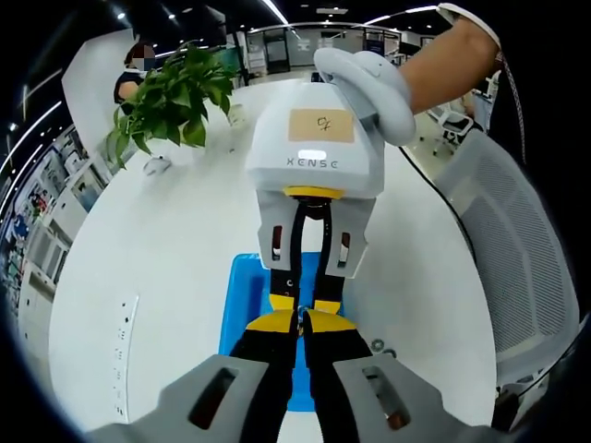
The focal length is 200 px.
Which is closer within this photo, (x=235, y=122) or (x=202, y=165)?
(x=202, y=165)

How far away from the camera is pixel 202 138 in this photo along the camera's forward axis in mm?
394

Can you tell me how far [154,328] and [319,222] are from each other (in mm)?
319

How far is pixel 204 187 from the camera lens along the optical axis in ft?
1.320

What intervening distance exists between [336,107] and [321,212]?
0.089 m

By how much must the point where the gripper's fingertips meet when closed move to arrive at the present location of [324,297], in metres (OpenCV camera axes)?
(0.016, 0.001, 0.029)

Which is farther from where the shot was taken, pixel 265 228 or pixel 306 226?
pixel 306 226

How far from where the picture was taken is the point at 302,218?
0.500 feet

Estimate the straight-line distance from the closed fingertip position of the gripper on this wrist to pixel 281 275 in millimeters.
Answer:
42

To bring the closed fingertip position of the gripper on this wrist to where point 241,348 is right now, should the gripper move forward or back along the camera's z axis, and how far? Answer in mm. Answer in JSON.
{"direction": "back", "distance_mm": 50}

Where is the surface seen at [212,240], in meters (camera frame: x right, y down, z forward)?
(-0.146, 0.031, 0.305)

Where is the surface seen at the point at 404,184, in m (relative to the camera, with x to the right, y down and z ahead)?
(0.210, -0.076, 0.349)

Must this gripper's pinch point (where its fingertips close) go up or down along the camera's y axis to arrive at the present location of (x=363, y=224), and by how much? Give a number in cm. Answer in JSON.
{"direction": "up", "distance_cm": 5.7}

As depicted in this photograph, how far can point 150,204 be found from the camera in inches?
15.55

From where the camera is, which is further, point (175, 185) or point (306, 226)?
point (175, 185)

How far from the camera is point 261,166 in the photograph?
0.251 ft

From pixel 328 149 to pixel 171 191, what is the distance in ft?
1.589

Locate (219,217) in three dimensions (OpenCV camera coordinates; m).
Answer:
(-0.147, -0.008, 0.337)

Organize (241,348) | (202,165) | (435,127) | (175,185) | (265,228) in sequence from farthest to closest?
(435,127)
(202,165)
(175,185)
(265,228)
(241,348)

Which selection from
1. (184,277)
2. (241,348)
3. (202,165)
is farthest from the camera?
(202,165)

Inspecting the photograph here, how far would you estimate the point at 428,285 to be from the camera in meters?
0.217

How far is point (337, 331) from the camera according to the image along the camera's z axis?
0.078 metres

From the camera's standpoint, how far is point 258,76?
4600mm

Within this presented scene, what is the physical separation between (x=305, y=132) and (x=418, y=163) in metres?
0.439

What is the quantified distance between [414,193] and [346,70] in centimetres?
33.4

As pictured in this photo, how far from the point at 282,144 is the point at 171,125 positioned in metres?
0.422

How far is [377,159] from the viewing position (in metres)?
0.076
